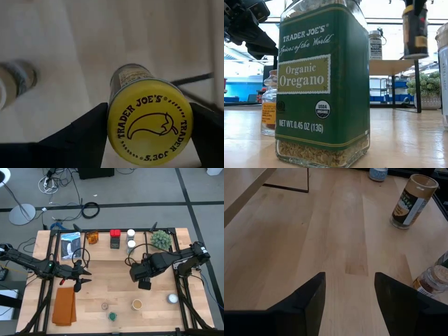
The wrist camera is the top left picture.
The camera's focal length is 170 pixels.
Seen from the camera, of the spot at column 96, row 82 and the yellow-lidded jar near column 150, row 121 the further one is the spot at column 96, row 82.
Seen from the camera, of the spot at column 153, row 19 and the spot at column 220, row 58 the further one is the spot at column 153, row 19.
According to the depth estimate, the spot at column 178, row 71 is 32.1 cm from the camera.
